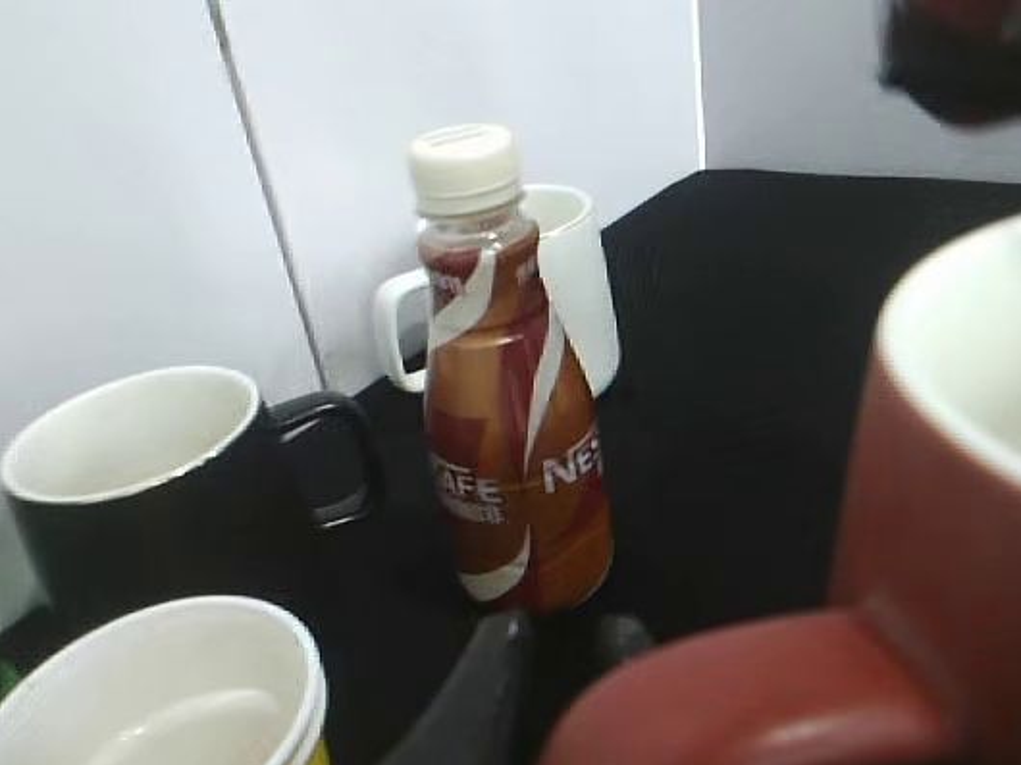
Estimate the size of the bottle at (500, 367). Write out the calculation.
Actual size ≈ 16.0 cm
Edges: (458, 126), (544, 612)
Size in the image = sqrt((544 - 458)^2 + (612 - 126)^2) = 494 px
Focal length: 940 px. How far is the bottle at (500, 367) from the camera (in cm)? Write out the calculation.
Distance = focal length * actual size / size in the image = 940 * 16.0 / 494 = 30.4 cm
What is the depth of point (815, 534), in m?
0.35
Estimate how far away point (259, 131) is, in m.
0.42
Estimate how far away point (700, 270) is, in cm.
56.2
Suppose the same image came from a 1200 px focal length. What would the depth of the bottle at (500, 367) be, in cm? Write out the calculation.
Distance = focal length * actual size / size in the image = 1200 * 16.0 / 494 = 38.9 cm
